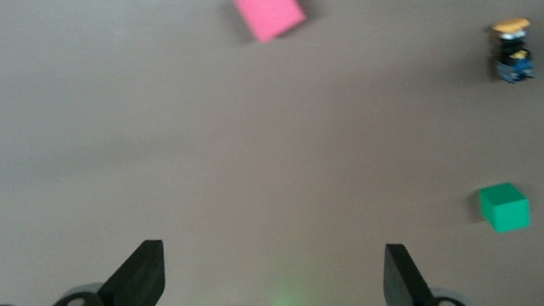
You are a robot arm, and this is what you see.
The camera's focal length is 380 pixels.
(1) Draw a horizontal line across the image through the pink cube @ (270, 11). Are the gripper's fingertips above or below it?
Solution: The gripper's fingertips appear below the pink cube @ (270, 11) in the image.
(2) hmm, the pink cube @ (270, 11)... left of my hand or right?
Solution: Looks like left.
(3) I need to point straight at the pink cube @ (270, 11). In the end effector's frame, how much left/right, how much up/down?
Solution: Go 2.3 cm to the left and 16.8 cm up.
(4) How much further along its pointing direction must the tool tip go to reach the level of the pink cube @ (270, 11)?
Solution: Something like 29.5 cm.
